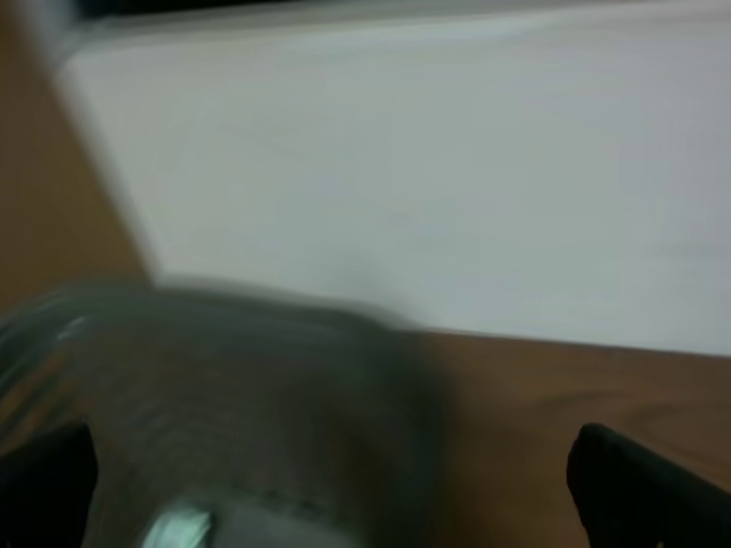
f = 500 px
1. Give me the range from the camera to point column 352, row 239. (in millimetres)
About 580 mm
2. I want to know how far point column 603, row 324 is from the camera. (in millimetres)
About 580 mm
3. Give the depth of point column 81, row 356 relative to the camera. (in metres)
About 0.348 m
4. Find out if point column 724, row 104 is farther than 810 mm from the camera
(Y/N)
N
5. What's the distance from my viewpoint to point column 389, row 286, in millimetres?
About 613 mm
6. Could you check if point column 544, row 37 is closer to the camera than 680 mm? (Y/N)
Y
